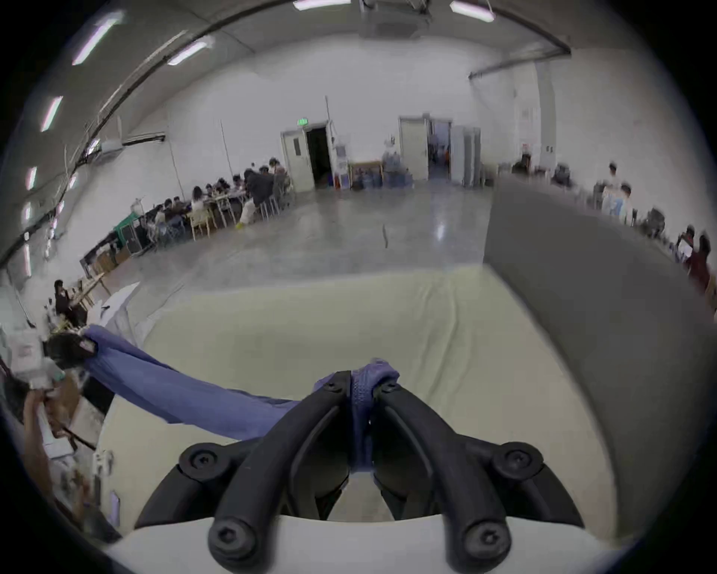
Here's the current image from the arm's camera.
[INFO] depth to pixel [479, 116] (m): 4.79
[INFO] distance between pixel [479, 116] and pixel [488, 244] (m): 7.49
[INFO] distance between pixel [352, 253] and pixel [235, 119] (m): 6.76
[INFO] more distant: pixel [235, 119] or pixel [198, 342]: pixel [235, 119]
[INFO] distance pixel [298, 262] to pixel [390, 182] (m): 4.54
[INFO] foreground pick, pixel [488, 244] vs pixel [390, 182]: pixel [488, 244]
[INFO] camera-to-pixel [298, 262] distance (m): 2.41
